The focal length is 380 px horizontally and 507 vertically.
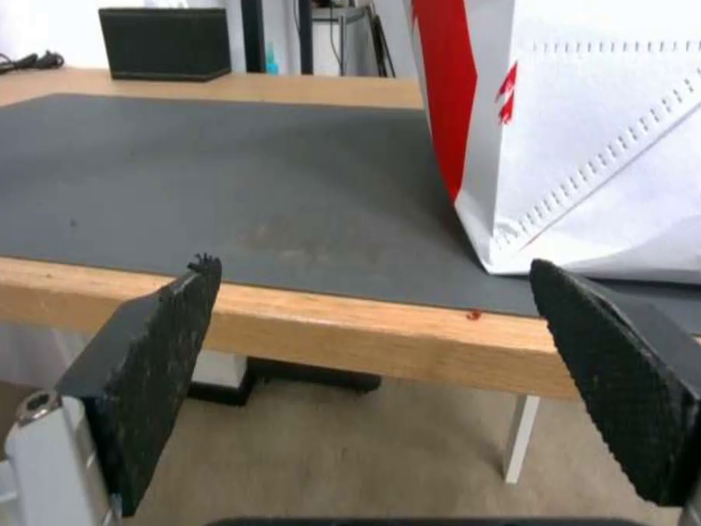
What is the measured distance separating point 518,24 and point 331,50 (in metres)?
1.75

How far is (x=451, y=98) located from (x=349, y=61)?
6.538ft

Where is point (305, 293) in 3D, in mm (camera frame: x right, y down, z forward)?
(-27, 14, 237)

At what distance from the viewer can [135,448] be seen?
81 mm

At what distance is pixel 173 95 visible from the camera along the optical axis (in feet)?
2.10

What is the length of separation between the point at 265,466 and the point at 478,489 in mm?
581

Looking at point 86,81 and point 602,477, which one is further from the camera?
point 602,477

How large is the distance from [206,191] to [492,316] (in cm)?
25.3

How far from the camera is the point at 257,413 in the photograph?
1.19m

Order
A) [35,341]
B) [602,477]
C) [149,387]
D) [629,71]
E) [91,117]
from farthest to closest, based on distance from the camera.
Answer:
[35,341]
[602,477]
[91,117]
[629,71]
[149,387]

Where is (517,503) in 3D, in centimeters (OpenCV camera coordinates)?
(43.2, 46.6, 97.0)

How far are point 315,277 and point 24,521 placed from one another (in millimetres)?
188

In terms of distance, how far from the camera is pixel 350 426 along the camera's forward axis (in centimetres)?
114.7

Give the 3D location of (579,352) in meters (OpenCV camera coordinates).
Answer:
(0.063, 0.019, 0.104)

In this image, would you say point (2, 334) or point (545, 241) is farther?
point (2, 334)

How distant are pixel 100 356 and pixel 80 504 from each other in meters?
0.03

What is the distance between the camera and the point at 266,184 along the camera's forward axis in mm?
352

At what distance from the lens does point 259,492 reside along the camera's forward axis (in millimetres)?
1001

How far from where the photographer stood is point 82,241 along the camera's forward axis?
0.28 m

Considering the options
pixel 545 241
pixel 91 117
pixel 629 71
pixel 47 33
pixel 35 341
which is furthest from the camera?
pixel 35 341

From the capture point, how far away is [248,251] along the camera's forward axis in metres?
0.27

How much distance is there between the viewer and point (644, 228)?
0.765 ft
